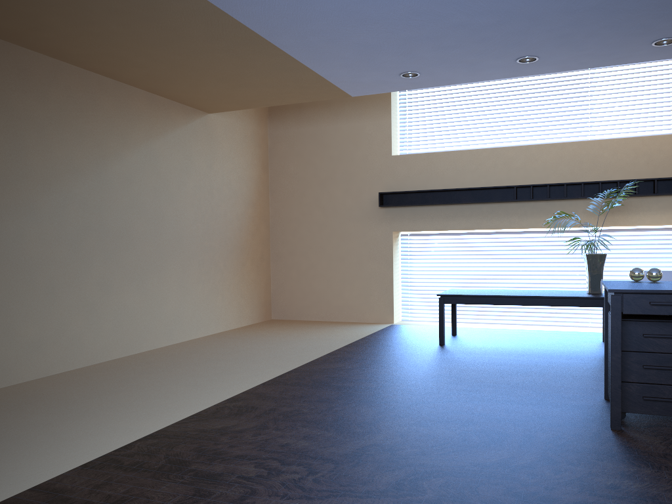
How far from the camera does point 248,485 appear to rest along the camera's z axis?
2900 mm

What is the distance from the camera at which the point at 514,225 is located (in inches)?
320

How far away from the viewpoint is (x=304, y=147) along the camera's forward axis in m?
9.27

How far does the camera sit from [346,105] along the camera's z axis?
29.5 feet

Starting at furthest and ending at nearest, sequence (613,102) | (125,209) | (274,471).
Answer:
1. (613,102)
2. (125,209)
3. (274,471)

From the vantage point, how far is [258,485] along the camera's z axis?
289cm

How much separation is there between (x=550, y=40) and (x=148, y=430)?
4.70 m

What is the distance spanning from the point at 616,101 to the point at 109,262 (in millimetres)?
6819

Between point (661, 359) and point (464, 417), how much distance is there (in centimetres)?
131

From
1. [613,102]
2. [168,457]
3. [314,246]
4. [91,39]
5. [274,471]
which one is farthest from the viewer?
[314,246]

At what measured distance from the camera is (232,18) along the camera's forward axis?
466 centimetres

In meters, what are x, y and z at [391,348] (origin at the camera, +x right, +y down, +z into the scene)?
(0.64, 0.93, 6.68)

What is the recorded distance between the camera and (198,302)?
25.4 feet

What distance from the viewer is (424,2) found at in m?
4.42

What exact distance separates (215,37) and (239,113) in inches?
143

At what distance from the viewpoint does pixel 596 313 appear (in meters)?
8.09

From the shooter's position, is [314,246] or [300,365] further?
[314,246]

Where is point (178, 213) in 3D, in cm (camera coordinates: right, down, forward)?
(-198, -68, 734)

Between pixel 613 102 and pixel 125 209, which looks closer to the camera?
pixel 125 209

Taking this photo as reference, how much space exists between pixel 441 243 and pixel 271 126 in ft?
10.9

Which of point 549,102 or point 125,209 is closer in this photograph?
point 125,209

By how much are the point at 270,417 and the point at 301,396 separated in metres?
0.57

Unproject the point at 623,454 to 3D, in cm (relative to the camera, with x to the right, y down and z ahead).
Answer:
(160, 104, 324)
